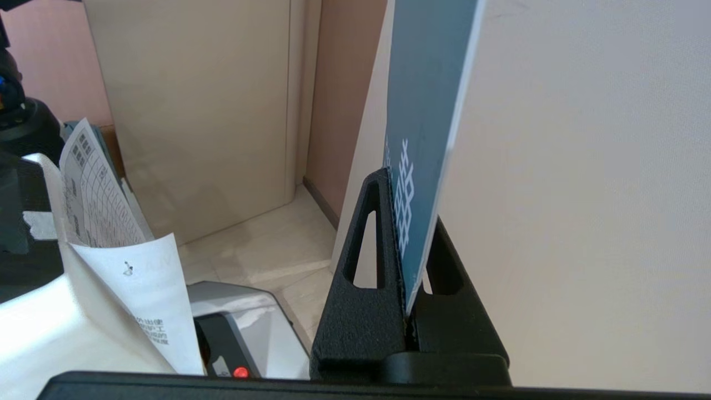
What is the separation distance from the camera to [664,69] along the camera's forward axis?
263 mm

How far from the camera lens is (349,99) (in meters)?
0.819

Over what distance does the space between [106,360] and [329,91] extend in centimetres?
79.5

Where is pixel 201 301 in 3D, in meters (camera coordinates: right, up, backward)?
(-0.285, -0.186, -0.658)

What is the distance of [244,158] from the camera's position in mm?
905

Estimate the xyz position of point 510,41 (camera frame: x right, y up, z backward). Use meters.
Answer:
(0.150, 0.155, -0.349)

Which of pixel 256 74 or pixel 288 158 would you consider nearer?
pixel 256 74

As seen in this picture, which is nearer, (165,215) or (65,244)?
(65,244)

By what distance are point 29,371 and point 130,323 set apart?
4.6cm

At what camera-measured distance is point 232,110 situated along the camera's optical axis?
2.613ft

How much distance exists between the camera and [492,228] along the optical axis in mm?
469

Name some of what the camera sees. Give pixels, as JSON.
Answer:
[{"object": "sign", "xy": [425, 133]}]

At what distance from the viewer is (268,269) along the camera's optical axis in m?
0.954

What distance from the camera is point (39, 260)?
141 mm

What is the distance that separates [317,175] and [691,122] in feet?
3.113

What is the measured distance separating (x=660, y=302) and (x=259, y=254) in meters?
0.852

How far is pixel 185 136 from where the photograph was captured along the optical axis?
2.533ft

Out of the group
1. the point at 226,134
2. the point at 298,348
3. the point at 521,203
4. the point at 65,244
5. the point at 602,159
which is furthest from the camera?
the point at 226,134
